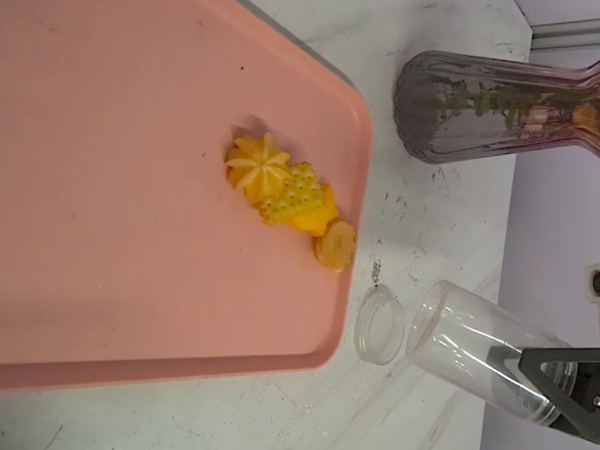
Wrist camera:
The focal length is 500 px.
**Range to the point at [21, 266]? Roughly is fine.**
about 29 cm

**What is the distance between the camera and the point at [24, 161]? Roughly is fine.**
about 28 cm

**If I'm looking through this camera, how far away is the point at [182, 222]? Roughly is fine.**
about 34 cm

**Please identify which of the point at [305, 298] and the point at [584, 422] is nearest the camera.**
the point at [584, 422]

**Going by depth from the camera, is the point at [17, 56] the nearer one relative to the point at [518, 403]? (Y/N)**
Y

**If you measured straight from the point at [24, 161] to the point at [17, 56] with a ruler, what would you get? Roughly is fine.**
about 4 cm

